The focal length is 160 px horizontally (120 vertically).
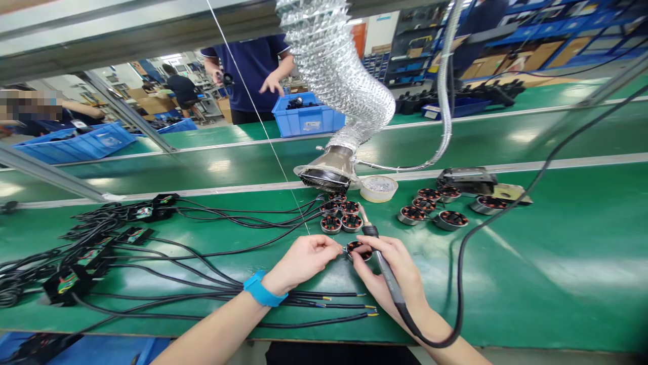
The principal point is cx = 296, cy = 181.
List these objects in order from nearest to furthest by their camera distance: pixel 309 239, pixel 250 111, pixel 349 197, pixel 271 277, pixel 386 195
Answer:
pixel 271 277
pixel 309 239
pixel 386 195
pixel 349 197
pixel 250 111

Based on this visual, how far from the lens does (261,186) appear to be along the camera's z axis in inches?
21.38

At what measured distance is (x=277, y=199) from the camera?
0.472 metres

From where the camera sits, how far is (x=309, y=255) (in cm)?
25.1

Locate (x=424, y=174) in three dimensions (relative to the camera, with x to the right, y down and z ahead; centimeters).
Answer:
(36.9, -2.7, 45.7)

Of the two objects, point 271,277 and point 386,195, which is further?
point 386,195

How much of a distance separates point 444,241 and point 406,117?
841mm

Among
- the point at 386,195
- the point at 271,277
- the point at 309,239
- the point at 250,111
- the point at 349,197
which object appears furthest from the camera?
the point at 250,111

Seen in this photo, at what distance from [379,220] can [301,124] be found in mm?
659

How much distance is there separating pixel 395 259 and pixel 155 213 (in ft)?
2.094

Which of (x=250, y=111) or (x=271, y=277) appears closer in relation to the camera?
(x=271, y=277)

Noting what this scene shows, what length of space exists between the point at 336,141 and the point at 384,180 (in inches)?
7.58

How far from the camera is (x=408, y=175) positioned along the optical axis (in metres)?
0.463

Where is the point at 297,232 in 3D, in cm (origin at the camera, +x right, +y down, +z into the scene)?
(0.2, 15.9, 37.7)

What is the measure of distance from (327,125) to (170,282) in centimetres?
88.9

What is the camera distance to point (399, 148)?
1576mm

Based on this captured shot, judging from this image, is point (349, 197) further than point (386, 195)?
Yes

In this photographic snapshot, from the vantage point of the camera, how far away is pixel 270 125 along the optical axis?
1.161 meters

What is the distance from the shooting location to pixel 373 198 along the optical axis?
41.7cm

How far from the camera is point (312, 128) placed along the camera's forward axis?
0.802 meters

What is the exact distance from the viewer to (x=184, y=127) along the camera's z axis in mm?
1440

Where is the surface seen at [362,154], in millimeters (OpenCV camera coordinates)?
(1040, -573, 2506)

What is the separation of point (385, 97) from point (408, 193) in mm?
316
